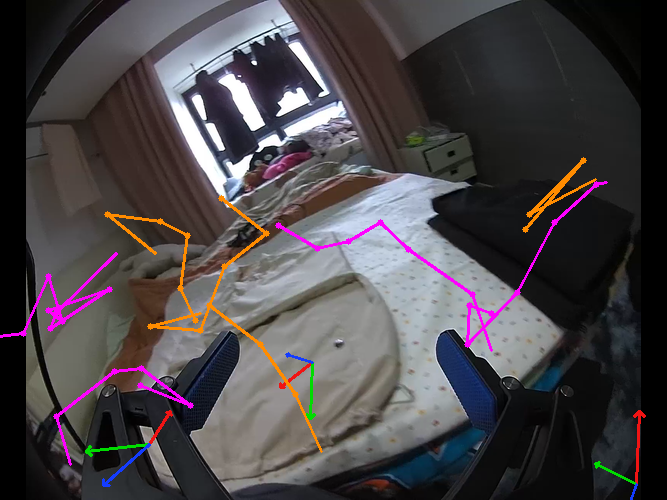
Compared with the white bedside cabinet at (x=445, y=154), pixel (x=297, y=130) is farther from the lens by 1.00 m.
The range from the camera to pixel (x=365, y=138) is 1.60 m.
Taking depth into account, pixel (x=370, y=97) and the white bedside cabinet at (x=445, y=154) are 0.70 m apart.
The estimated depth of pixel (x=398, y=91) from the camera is 1.45 m.
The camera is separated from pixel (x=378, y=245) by 0.59 m.
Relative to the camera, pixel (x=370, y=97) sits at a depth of 1.43 m.
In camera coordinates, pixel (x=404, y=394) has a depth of 0.26 m.
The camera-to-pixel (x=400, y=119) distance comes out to 1.56 m.
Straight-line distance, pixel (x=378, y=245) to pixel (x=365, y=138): 1.35 m.
